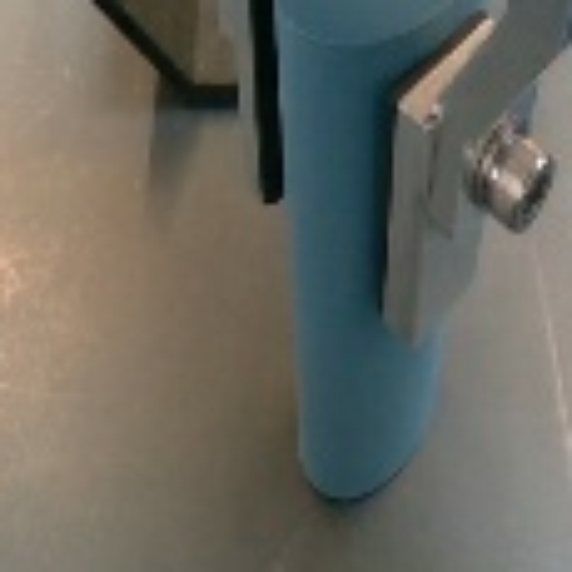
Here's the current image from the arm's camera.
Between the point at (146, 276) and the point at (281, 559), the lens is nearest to the point at (281, 559).
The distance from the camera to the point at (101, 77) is 25.4 cm.
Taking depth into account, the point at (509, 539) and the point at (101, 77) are 16.4 cm apart.
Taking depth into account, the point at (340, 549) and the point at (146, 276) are 8.0 cm apart.
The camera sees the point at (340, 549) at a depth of 18.0 cm.
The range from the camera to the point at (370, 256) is 14.5 cm.
